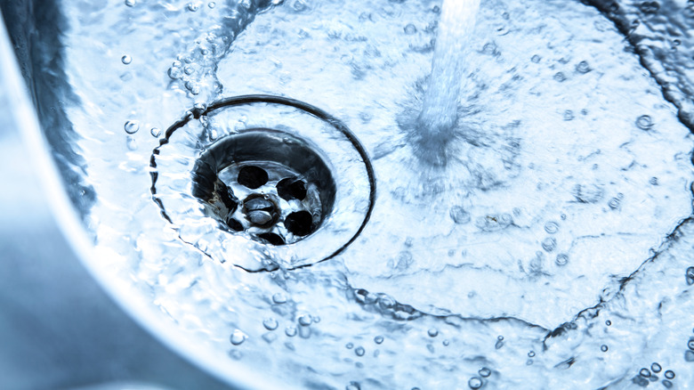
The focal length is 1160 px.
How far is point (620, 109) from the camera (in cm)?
38.3
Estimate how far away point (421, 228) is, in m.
0.353
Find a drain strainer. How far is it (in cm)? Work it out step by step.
Position in the image: (263, 182)
Edges: (151, 165), (374, 199)
Size in the image = √((374 − 151)² + (199 − 165)²) = 226 px
Real size ≈ 7.0 cm
Distance from the camera = focal length × real size ÷ size in the image = 1160 × 7.0 ÷ 226 = 35.9 cm
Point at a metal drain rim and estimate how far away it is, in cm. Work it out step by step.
Position in the image: (288, 103)
Edges: (167, 128), (375, 183)
Size in the image = √((375 − 167)² + (183 − 128)²) = 215 px
Real size ≈ 6.9 cm
Distance from the camera = focal length × real size ÷ size in the image = 1160 × 6.9 ÷ 215 = 37.2 cm
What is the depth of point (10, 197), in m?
0.253
